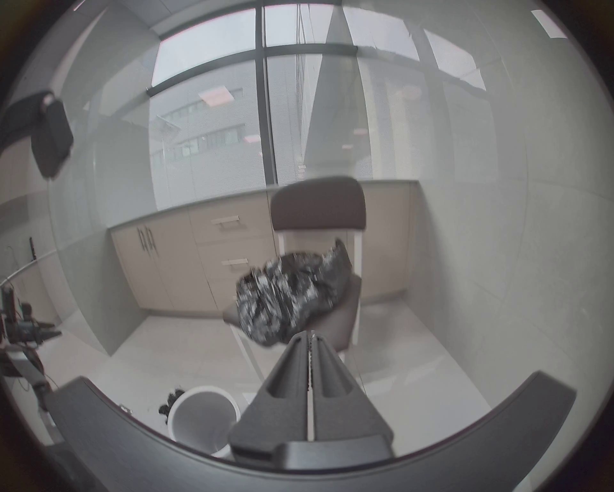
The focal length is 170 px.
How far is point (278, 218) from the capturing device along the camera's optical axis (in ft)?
2.25

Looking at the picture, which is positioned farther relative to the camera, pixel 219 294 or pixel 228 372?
pixel 219 294

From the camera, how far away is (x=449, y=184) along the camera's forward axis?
21.64 inches

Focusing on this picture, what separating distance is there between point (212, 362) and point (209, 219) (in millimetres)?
757

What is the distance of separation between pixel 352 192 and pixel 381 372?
0.78m

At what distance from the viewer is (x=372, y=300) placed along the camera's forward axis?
104.1 centimetres

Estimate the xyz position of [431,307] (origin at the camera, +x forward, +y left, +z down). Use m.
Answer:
(0.747, -0.686, 0.334)

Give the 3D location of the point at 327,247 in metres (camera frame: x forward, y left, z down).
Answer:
(0.865, -0.112, 0.006)

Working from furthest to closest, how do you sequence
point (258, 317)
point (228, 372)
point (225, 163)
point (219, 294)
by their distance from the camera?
1. point (225, 163)
2. point (219, 294)
3. point (228, 372)
4. point (258, 317)

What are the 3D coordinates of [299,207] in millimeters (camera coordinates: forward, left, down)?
(640, 29, -151)

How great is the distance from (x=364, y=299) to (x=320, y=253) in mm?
459

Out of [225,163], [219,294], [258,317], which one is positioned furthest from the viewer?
[225,163]

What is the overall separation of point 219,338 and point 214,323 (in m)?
0.17

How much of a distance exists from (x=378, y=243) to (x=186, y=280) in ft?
3.82

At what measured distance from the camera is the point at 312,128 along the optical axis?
3.654ft

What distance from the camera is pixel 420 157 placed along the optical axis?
0.69 metres

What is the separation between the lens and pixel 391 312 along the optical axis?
953 mm

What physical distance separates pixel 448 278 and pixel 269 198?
0.94 metres

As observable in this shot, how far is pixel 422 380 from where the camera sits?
19.75 inches

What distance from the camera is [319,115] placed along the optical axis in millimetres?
1077

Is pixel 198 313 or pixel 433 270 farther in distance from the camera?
pixel 198 313

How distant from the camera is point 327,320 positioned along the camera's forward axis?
39.0 centimetres

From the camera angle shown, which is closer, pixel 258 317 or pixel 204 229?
pixel 258 317
